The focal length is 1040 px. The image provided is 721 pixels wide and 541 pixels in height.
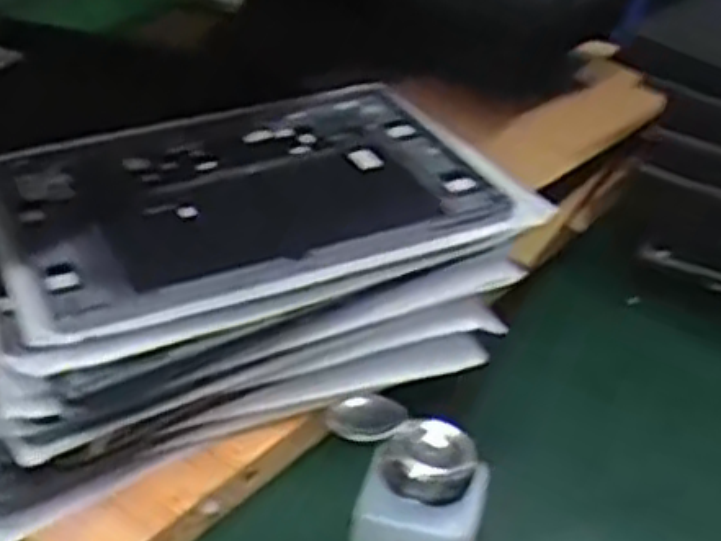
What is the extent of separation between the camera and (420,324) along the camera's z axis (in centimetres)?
56.2

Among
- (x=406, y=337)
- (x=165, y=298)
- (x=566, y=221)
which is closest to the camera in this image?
(x=165, y=298)

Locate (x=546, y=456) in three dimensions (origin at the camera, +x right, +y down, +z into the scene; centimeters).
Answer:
(17.9, 17.9, 100.0)

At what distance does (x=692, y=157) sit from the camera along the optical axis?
2.201 feet

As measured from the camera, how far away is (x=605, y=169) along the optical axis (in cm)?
70.0

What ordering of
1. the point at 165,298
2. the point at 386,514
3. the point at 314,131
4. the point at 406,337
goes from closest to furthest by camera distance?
the point at 386,514 → the point at 165,298 → the point at 406,337 → the point at 314,131

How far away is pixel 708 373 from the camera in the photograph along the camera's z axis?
0.868 meters

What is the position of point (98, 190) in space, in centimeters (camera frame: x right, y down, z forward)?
(-14.9, -4.6, 58.9)

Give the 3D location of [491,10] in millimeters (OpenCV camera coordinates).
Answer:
(84, -168, 679)

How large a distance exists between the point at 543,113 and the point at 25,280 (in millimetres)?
429

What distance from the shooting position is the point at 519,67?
2.418ft

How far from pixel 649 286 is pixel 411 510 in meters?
0.399

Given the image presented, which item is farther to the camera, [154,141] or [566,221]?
[566,221]

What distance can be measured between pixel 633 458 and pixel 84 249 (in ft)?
2.056

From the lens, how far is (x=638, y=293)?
78.9cm

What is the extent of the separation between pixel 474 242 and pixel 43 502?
0.258 m

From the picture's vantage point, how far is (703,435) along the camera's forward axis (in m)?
0.946

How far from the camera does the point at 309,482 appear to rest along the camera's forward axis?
1.806 ft

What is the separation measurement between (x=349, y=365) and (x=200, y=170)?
149 mm

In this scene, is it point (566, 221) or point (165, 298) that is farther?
point (566, 221)

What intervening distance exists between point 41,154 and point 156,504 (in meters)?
0.226

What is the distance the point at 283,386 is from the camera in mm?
542

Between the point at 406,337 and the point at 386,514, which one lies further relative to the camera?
the point at 406,337
